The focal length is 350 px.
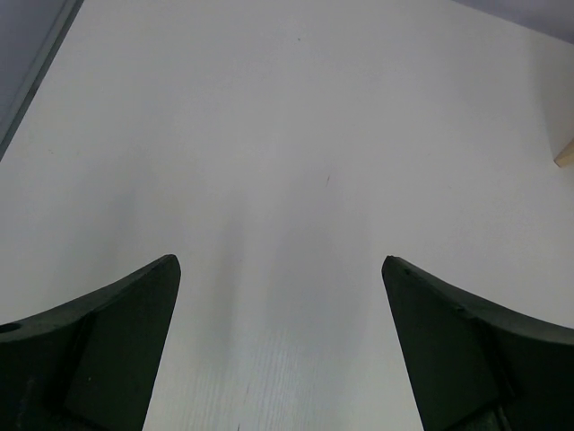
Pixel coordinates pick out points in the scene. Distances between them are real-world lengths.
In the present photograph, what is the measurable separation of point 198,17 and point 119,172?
236 millimetres

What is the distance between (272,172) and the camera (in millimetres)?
400

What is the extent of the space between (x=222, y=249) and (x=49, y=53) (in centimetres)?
29.9

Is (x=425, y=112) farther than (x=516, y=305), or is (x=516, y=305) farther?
(x=425, y=112)

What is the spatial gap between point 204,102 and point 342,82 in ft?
0.609

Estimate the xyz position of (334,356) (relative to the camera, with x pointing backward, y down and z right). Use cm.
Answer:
(-35.1, 13.8, 4.6)

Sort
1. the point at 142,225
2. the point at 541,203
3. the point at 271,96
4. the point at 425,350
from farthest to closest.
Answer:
the point at 541,203, the point at 271,96, the point at 142,225, the point at 425,350

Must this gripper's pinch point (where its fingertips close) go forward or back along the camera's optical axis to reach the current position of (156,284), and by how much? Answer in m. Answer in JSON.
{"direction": "back", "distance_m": 0.028}

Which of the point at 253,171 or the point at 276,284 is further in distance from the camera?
the point at 253,171

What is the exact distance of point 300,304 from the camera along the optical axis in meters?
0.360

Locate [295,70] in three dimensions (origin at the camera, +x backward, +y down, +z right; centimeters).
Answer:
(-45.4, -19.3, 0.9)

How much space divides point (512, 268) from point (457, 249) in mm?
79

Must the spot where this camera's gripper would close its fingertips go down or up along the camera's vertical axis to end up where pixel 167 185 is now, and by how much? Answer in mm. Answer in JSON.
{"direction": "up", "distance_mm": 54}

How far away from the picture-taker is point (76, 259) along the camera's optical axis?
1.069 feet

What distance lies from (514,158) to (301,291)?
0.371 meters

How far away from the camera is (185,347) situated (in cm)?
32.4

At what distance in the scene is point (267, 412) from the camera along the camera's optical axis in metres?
0.322

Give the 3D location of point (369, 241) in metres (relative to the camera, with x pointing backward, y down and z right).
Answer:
(-0.400, 0.025, 0.093)

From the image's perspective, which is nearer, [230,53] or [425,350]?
[425,350]

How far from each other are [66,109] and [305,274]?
1.011ft

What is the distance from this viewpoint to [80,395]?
3.03 inches

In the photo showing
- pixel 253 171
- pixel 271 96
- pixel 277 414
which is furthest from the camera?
pixel 271 96

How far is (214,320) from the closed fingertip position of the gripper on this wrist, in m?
0.215

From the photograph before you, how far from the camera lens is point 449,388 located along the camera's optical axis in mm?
92

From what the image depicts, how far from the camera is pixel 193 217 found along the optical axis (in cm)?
36.3

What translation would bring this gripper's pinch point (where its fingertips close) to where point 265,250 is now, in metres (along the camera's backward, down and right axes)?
(-0.220, 0.014, -0.023)

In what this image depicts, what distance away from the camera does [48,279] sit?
12.41 inches
